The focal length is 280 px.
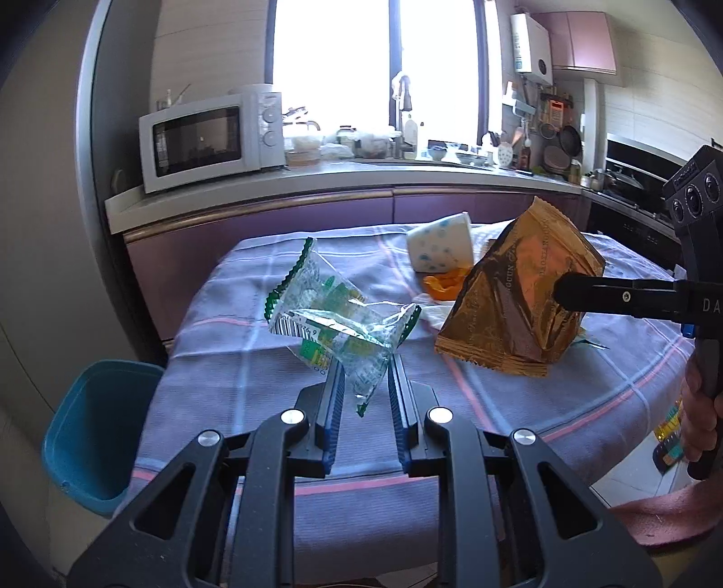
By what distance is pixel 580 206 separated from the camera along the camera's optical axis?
4.153ft

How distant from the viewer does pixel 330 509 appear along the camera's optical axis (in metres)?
0.113

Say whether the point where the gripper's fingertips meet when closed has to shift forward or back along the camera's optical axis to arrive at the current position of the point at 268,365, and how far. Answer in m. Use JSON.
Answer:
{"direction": "forward", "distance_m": 0.071}

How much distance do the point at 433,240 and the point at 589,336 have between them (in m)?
0.216

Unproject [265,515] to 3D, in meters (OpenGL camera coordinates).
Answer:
(-0.020, -0.045, -0.040)

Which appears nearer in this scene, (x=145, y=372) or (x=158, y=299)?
(x=145, y=372)

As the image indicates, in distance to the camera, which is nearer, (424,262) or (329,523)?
(329,523)

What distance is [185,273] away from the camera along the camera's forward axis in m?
0.586

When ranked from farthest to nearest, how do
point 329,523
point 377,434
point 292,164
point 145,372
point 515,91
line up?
point 515,91
point 292,164
point 145,372
point 377,434
point 329,523

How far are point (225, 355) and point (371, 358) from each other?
15.1 cm

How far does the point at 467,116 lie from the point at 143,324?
200.8 cm

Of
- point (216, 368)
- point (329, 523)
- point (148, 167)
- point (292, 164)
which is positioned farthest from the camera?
point (292, 164)

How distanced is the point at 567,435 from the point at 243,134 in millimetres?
890

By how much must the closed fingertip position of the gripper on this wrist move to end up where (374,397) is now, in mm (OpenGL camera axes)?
(7, -37, -52)

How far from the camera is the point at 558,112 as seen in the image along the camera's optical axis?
1.419 metres

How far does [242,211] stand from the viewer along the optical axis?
58.6 centimetres

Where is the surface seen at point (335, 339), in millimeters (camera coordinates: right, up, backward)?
(-12, -19, -112)

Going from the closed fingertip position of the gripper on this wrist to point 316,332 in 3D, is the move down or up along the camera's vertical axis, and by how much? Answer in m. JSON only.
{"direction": "up", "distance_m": 0.019}

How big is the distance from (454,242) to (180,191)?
2.244ft

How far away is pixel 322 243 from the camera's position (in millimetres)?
421

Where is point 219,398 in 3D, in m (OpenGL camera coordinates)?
(-0.104, -0.075, -0.170)

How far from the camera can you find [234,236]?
60.5 centimetres

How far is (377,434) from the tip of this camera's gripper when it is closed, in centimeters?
6.0

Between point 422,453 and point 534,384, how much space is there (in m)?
0.172

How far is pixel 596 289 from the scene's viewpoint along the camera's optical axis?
105mm

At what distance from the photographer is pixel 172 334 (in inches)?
25.05

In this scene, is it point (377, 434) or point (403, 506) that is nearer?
point (403, 506)
